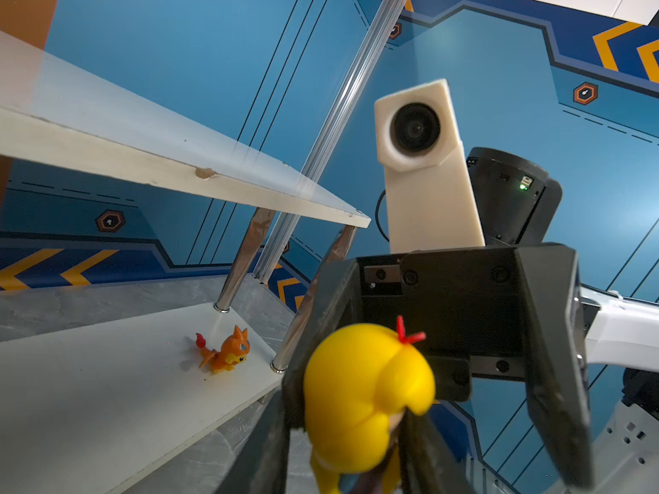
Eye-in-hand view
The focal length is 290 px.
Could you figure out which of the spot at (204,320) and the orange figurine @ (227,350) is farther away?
spot at (204,320)
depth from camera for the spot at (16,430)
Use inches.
10.7
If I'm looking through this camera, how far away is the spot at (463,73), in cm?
70.2
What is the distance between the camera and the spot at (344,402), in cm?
7.1
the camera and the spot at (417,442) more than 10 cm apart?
No.
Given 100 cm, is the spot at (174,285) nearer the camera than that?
Yes.
